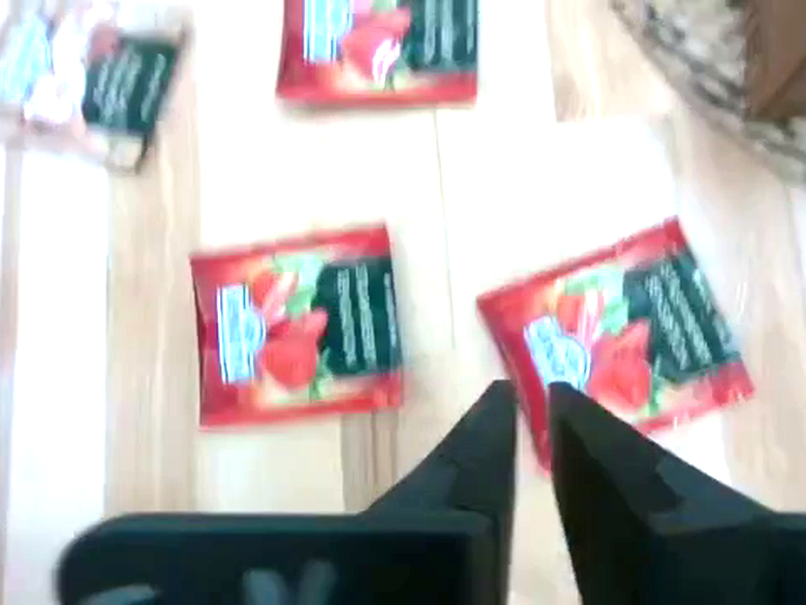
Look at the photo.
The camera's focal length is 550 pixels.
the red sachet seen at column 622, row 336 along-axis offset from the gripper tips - 3 in
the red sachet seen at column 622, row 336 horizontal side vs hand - Right
